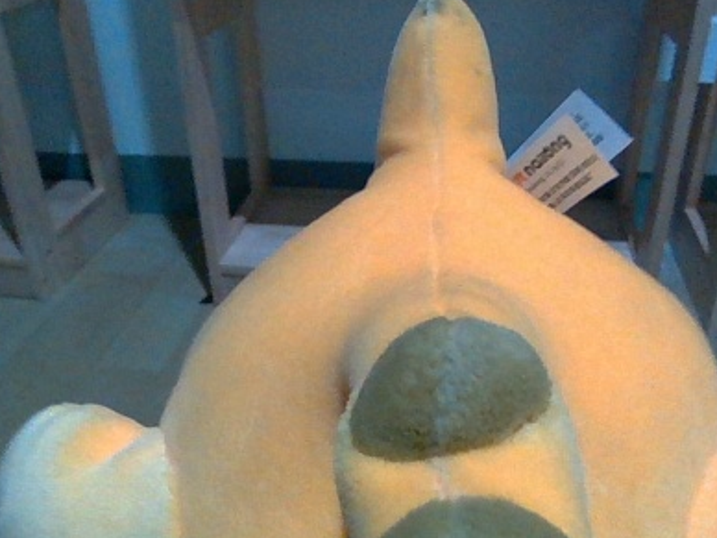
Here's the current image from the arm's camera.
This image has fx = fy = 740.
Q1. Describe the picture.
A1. A close view of an orange-yellow plush toy with dark patches and a paper tag, with wooden furniture legs on the floor behind it.

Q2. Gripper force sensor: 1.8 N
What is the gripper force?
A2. 1.8 N

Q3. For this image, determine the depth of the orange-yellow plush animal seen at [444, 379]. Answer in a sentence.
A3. Judging by eye, the orange-yellow plush animal seen at [444, 379] is 2.8 inches from the camera.

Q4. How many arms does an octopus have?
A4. An octopus has eight arms.

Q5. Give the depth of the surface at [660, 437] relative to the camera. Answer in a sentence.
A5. The distance from the camera to the surface at [660, 437] is 5.0 inches.

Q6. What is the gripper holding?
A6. Can't tell; no gripper fingers are visible.

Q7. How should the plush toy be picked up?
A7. Grip its soft body gently, and avoid pulling on the paper tag.

